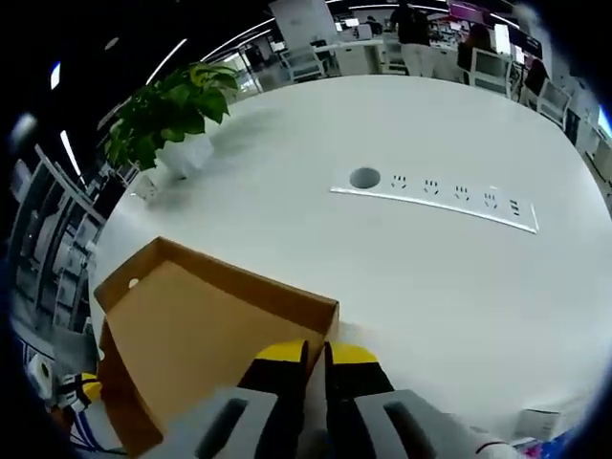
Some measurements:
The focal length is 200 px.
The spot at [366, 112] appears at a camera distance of 35.2 centimeters.
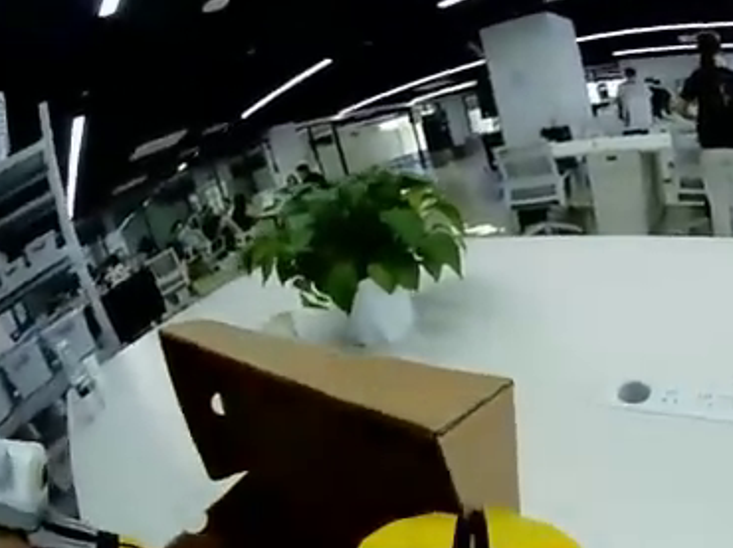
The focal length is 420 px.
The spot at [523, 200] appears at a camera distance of 315.0 centimeters.
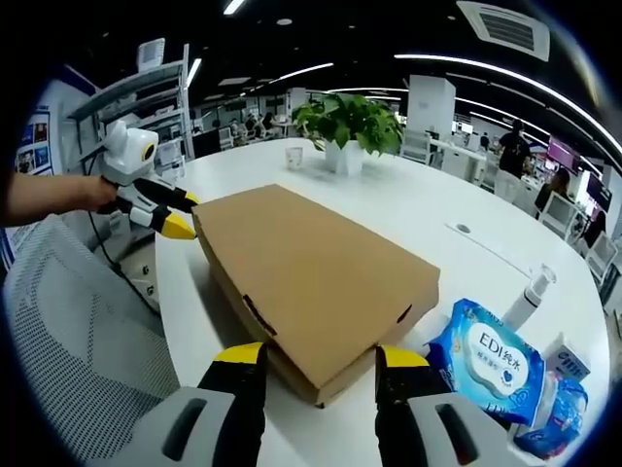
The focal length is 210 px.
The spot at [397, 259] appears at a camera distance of 16.1 centimeters.
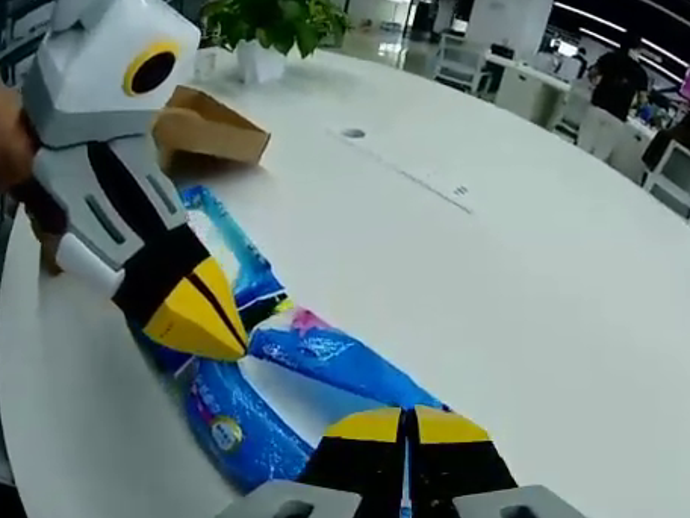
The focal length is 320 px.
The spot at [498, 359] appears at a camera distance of 22.0 centimeters.
